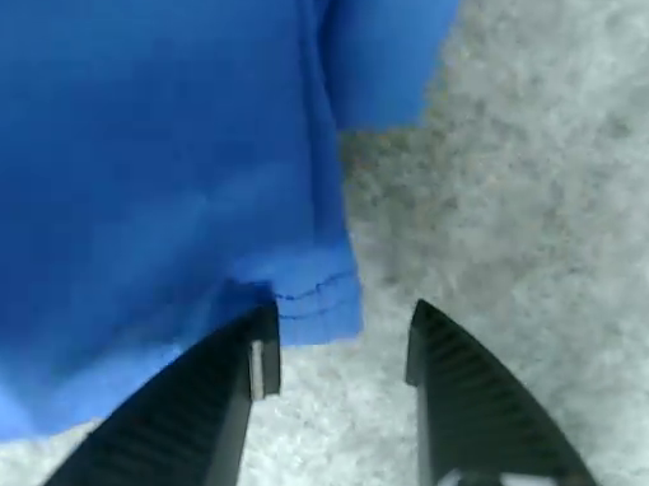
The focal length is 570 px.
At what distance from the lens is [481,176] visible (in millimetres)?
122

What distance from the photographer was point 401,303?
135mm

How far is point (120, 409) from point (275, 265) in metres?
0.045

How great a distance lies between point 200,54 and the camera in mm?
102

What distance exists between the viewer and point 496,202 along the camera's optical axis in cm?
12.5

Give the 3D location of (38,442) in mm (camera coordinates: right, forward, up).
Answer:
(-72, 145, -50)

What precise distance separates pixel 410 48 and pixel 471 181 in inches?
1.24

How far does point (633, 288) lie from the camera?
0.138 m

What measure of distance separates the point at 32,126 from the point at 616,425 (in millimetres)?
159

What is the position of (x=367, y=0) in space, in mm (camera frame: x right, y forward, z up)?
(8, 103, 44)

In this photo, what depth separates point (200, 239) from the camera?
0.117 meters

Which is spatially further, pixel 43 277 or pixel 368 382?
pixel 368 382

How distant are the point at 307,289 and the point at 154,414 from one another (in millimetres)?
46

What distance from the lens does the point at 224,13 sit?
102 millimetres

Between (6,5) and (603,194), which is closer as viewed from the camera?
(6,5)

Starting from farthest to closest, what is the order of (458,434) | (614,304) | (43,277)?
(614,304) > (43,277) > (458,434)

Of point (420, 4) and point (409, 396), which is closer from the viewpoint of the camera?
point (420, 4)

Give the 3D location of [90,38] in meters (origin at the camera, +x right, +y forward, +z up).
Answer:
(-0.040, 0.097, 0.035)

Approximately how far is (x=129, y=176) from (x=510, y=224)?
0.081 metres

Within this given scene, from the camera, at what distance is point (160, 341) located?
4.99 inches

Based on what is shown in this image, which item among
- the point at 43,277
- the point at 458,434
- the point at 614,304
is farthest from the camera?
the point at 614,304

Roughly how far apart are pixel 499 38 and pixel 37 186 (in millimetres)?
92

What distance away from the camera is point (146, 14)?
0.316ft
